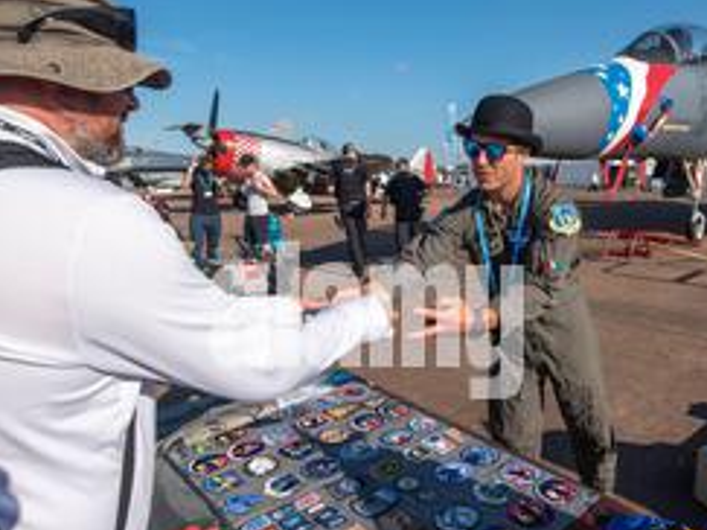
What's the depth of the eyeglasses near x=91, y=21 in this frame?
Options: 20in | 35in

35in

